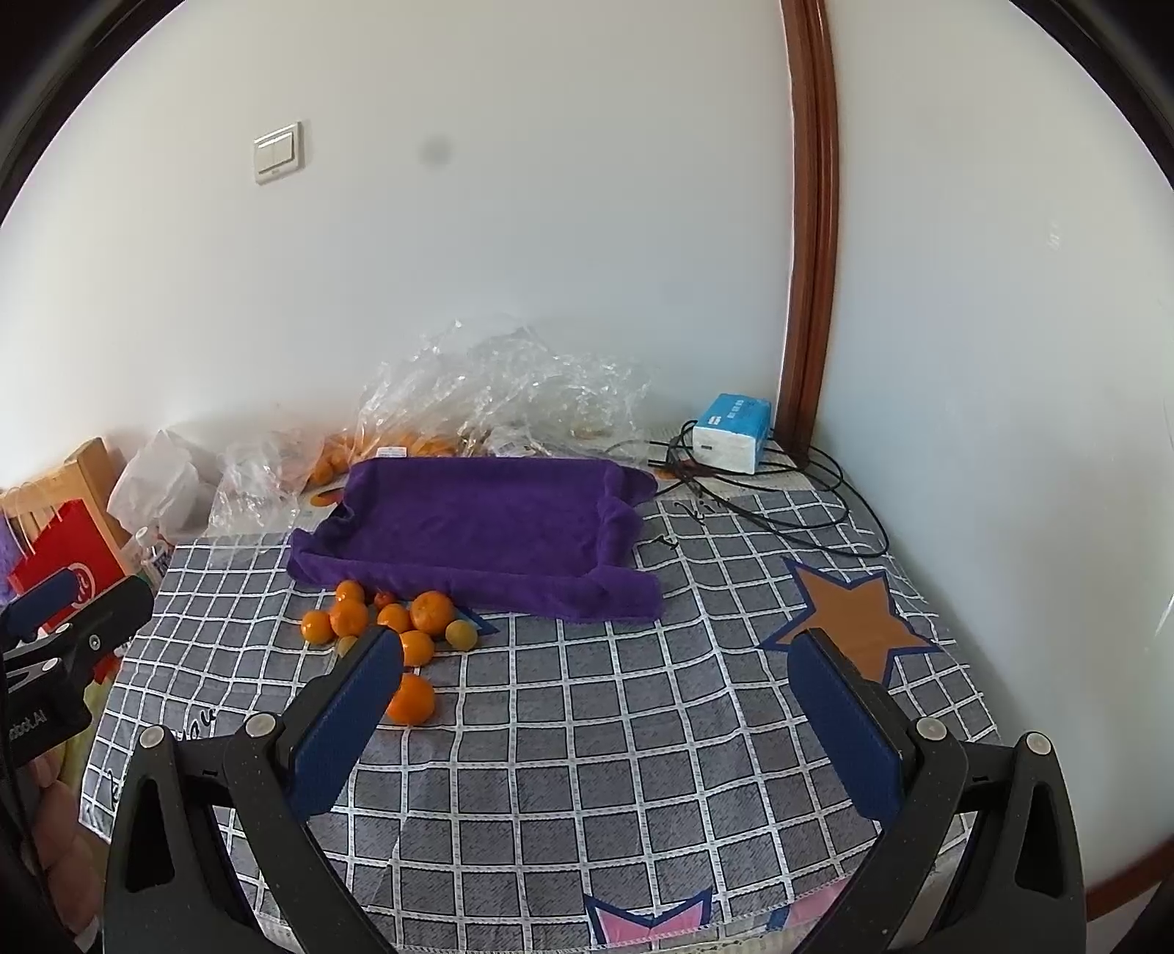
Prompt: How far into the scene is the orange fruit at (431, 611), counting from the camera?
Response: 367 mm

